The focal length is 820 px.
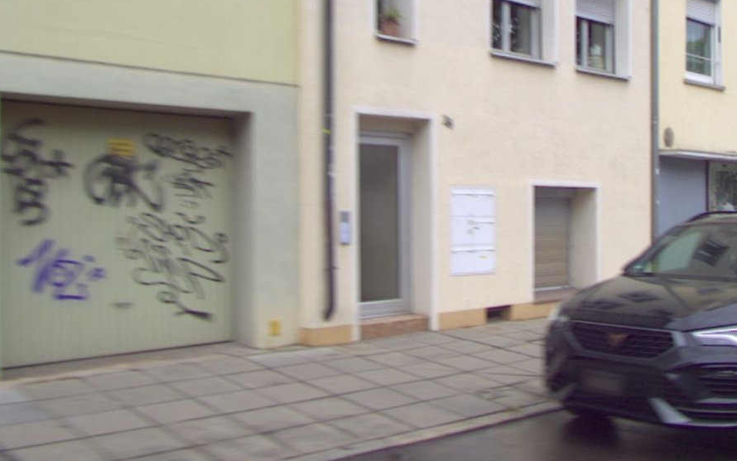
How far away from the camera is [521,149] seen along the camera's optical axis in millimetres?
10554

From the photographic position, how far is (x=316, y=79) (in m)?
8.52

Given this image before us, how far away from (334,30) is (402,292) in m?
3.02

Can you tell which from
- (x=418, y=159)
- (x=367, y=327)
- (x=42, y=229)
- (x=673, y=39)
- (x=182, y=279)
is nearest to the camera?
(x=42, y=229)

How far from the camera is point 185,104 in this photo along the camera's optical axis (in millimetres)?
7747

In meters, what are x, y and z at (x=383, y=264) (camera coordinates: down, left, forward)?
(0.41, -0.20, 10.40)

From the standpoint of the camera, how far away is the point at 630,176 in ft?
39.8

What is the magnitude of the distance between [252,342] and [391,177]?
2.93m

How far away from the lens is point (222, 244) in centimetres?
837

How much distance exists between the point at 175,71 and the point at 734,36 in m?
11.0

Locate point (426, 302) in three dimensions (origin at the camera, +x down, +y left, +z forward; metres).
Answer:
(0.82, -0.69, 9.71)

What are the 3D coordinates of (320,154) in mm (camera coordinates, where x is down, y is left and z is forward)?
(-762, 497, 8554)

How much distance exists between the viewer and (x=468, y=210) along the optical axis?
991 cm

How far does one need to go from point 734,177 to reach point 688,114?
312cm

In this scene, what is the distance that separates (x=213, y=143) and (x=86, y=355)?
2309mm

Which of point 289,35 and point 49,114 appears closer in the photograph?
point 49,114

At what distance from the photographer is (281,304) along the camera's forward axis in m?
8.46

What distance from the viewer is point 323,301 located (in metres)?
8.61

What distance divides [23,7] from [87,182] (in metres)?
1.55

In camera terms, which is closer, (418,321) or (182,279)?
(182,279)

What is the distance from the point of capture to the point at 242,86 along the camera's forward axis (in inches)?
320

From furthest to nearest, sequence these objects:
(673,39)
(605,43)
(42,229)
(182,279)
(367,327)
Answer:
(673,39) → (605,43) → (367,327) → (182,279) → (42,229)

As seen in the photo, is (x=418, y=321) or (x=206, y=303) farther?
(x=418, y=321)
